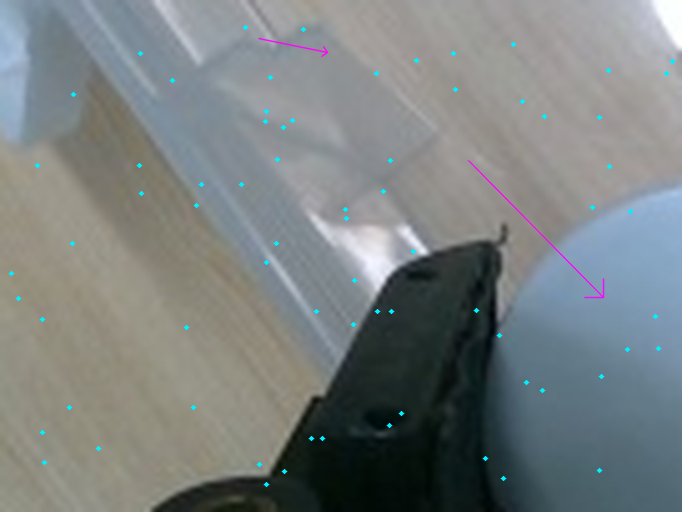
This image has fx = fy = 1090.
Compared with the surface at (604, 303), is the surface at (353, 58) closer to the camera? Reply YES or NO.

NO.

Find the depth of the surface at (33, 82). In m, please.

0.181

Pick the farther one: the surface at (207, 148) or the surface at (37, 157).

surface at (37, 157)

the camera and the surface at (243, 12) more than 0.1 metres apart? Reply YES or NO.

YES.

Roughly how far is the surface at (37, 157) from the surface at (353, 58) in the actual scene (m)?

0.072

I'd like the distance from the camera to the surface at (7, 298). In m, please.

0.258

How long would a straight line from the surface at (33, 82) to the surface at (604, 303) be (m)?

0.122

